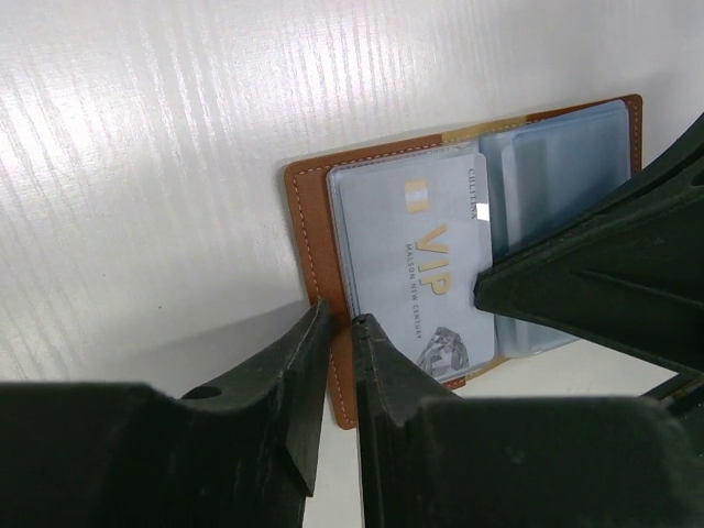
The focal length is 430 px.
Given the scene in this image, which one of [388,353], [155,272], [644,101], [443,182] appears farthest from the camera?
[644,101]

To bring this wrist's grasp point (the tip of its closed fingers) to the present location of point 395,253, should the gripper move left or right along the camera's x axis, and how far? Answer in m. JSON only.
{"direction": "right", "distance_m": 0.021}

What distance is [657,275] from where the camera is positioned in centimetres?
13.5

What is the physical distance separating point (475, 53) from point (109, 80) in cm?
12.4

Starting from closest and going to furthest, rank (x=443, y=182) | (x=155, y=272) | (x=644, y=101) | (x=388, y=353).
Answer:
(x=388, y=353), (x=155, y=272), (x=443, y=182), (x=644, y=101)

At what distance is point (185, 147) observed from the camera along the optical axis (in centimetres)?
12.8

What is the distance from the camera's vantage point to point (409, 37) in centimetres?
14.9

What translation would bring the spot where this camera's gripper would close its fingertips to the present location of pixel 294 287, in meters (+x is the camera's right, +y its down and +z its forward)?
(-0.015, -0.012, 0.001)

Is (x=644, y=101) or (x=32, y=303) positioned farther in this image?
(x=644, y=101)

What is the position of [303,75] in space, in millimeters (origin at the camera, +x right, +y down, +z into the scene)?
(-17, -62, 137)

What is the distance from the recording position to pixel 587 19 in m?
0.18

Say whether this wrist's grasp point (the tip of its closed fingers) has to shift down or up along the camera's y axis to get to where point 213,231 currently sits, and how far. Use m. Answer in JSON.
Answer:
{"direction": "up", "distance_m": 0.031}

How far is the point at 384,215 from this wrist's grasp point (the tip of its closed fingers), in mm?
41

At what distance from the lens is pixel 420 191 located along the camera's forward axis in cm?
15.3

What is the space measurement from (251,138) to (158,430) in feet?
0.37

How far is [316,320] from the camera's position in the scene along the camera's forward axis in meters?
0.14

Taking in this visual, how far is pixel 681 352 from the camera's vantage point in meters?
0.14

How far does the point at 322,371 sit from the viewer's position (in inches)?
5.69

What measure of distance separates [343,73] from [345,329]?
0.09m

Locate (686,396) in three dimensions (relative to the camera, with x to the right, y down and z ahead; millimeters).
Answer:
(211, 81, 271)

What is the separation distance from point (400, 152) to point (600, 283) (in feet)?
0.27

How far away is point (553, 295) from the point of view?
0.502ft

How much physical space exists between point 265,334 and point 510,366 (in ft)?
0.38

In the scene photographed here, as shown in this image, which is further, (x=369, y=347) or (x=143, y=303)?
(x=143, y=303)

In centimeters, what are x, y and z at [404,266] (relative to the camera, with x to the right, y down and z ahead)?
(1.8, -0.1, 15.6)

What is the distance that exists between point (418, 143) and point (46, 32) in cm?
11.4
